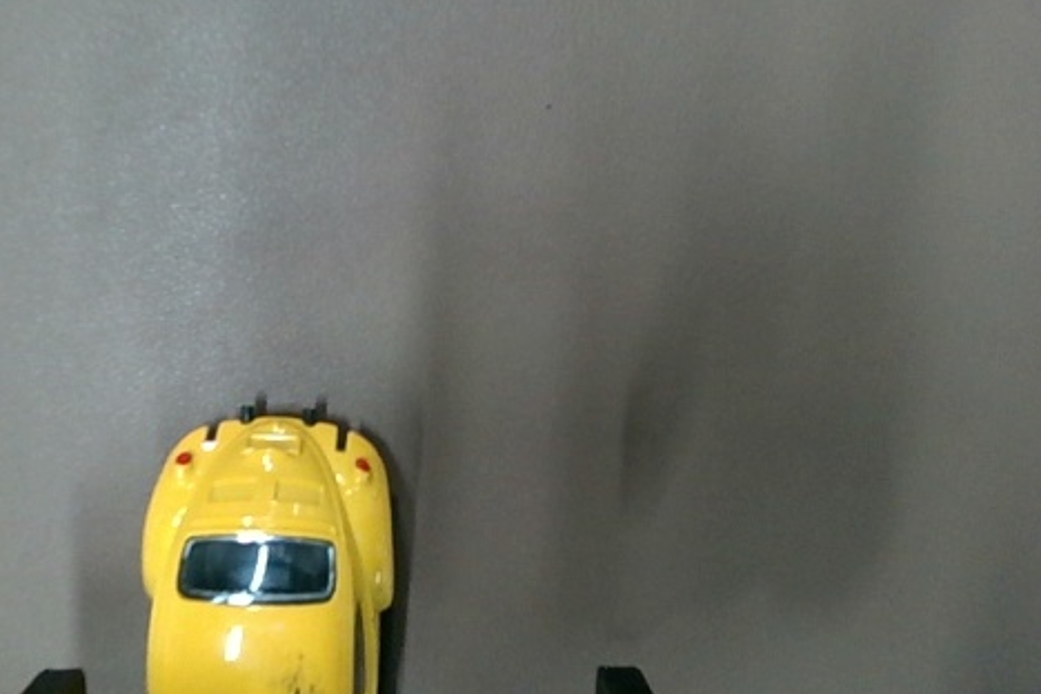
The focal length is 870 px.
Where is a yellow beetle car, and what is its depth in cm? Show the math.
Pixel: (270, 583)
Endpoints: (150, 643), (379, 643)
Apparent size = 379 - 150 = 229 px
Actual size: about 3.9 cm
Depth = focal length * actual size / apparent size = 870 * 3.9 / 229 = 14.8 cm
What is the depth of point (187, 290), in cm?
16.4
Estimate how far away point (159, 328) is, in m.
0.17
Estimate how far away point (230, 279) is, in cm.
16.3
